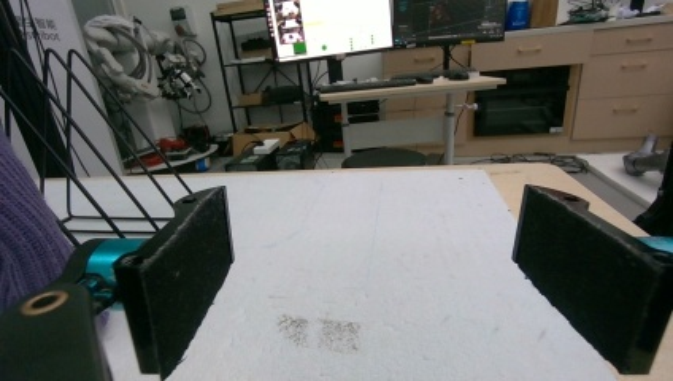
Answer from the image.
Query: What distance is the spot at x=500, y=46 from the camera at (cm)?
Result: About 225.2 centimeters
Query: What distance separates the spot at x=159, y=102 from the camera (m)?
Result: About 2.950 meters
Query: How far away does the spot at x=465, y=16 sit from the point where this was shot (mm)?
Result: About 1679 millimeters
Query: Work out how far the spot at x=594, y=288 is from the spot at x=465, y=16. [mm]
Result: About 1914 millimeters
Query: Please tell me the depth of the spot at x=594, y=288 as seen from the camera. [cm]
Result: About 7.3 centimeters
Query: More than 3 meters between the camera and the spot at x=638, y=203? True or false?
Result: False
